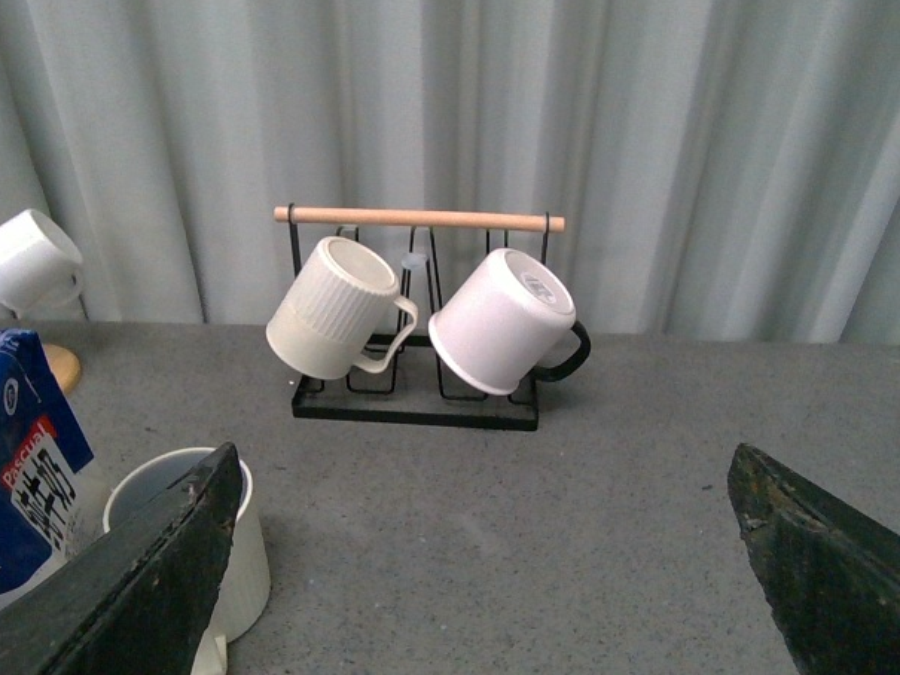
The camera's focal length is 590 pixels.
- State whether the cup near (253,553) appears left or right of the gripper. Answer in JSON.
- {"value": "left"}
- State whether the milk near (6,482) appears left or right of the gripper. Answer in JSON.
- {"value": "left"}
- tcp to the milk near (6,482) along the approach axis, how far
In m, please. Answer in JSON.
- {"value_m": 0.112}
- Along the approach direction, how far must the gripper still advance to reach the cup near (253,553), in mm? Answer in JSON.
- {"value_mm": 164}
